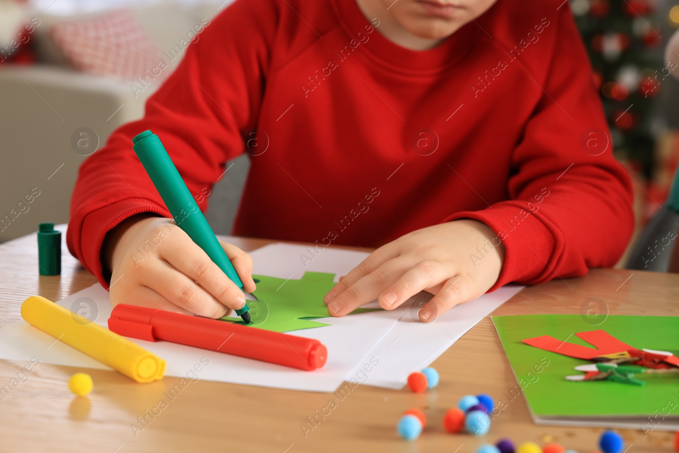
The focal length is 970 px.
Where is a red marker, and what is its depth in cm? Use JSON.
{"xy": [219, 336], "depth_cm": 57.1}
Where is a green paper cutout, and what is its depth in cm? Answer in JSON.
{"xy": [290, 302], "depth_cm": 66.5}
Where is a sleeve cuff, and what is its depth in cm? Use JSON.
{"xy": [519, 242], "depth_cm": 71.6}
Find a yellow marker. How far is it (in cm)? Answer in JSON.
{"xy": [93, 340], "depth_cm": 56.2}
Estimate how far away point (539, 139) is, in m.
0.87
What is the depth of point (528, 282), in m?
0.73
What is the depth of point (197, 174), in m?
0.88
